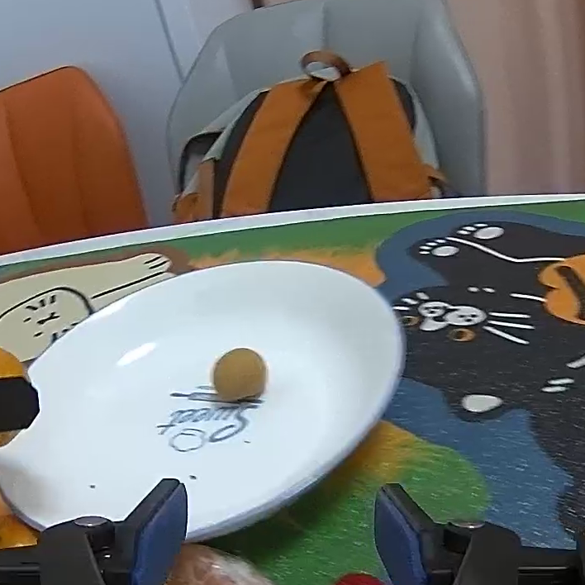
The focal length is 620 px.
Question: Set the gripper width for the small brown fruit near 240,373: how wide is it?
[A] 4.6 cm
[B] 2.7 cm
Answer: [B] 2.7 cm

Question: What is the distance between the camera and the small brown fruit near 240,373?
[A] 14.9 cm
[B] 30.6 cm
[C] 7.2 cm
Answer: [B] 30.6 cm

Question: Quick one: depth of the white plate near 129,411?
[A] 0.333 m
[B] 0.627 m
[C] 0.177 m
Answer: [A] 0.333 m

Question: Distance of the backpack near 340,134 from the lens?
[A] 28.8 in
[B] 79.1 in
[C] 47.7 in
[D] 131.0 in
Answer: [A] 28.8 in

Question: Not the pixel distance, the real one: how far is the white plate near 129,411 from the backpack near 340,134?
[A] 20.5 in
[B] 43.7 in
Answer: [A] 20.5 in

